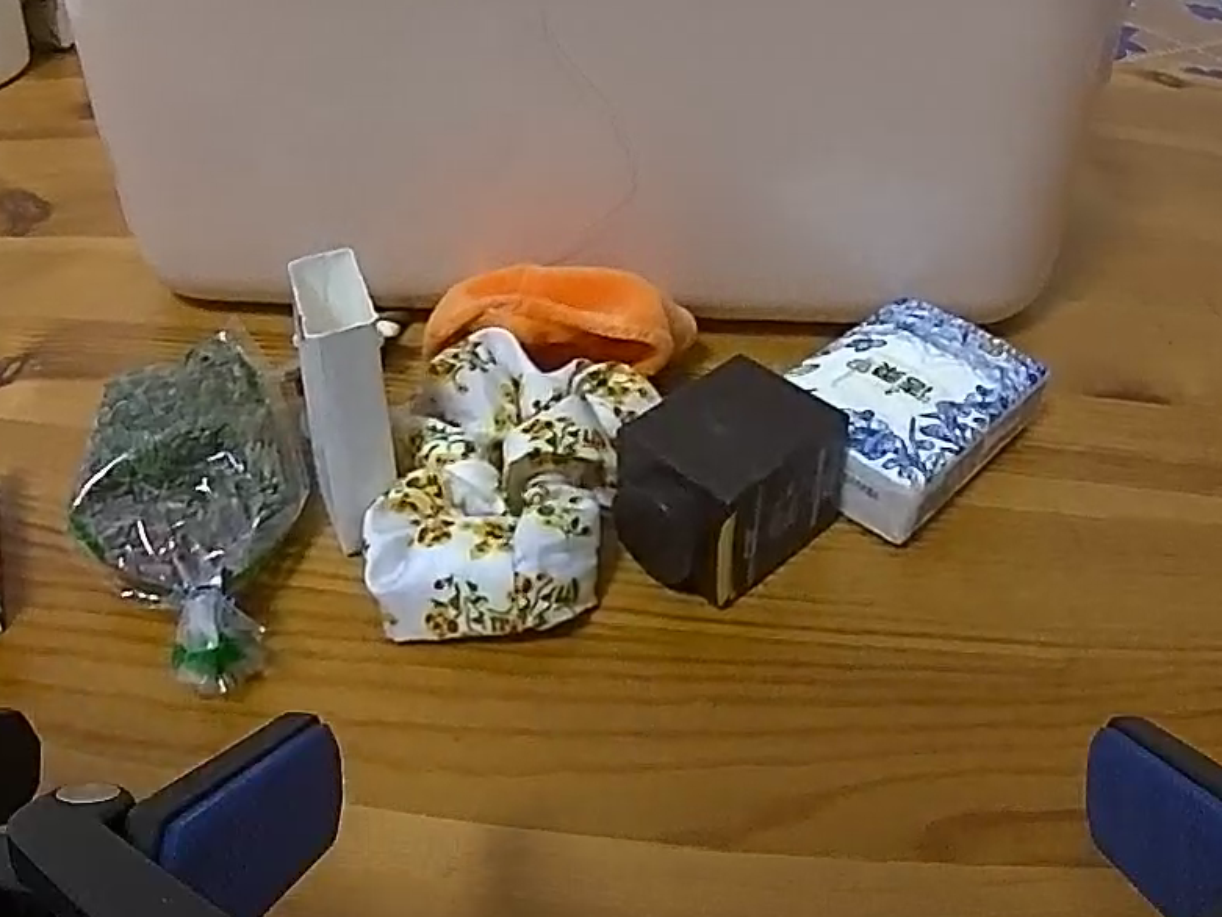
Spin the picture half a turn in its own plane. Which side of the blue-and-white tissue pack is the floral scrunchie on then, left or right? Return JSON. Answer: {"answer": "right"}
After a horizontal flip of the image, would the blue-and-white tissue pack sit on the left side of the floral scrunchie? Return JSON. Answer: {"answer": "yes"}
